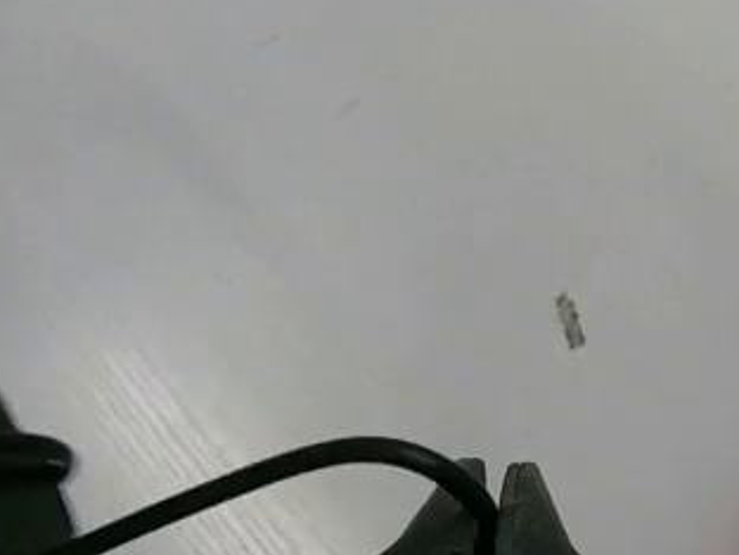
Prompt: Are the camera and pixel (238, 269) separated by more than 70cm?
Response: No

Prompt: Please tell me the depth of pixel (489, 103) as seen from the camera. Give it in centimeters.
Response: 54.2cm

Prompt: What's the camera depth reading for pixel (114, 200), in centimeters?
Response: 51.0cm

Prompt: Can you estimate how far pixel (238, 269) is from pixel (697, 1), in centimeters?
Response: 33.6cm

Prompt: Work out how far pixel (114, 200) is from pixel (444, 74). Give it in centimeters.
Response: 19.4cm

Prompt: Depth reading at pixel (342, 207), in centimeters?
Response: 50.9cm

